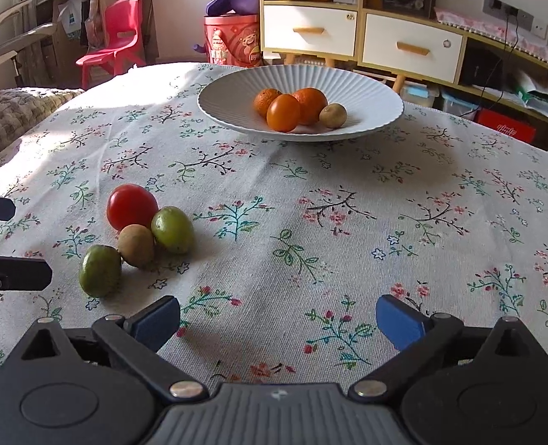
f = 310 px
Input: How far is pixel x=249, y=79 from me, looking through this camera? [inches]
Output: Approximately 13.9 inches.
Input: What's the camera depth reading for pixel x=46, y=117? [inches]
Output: Approximately 14.5 inches.
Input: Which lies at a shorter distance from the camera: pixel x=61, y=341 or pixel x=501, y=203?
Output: Pixel x=61, y=341.
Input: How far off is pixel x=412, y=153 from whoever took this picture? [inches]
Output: Approximately 11.6 inches.
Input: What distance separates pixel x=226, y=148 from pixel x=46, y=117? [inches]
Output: Approximately 13.2 inches.
